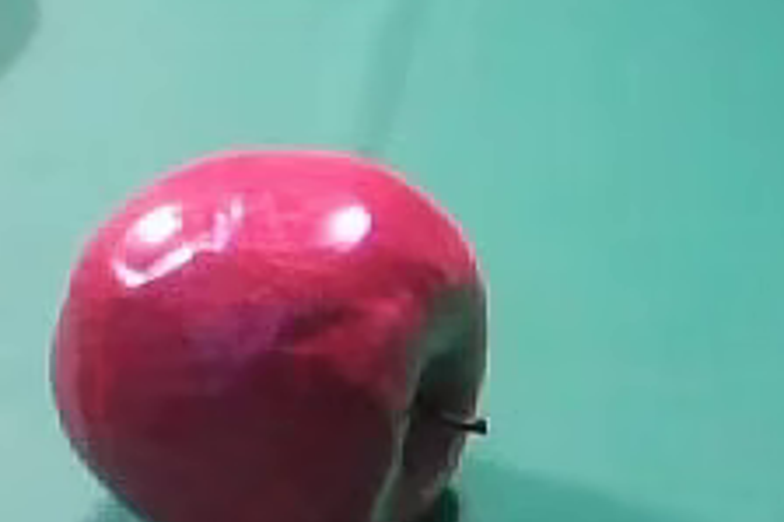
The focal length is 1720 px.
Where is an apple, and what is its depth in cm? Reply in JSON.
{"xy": [274, 317], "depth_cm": 30.1}
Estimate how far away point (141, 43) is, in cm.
55.8
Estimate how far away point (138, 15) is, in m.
0.575
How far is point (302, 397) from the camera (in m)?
0.302
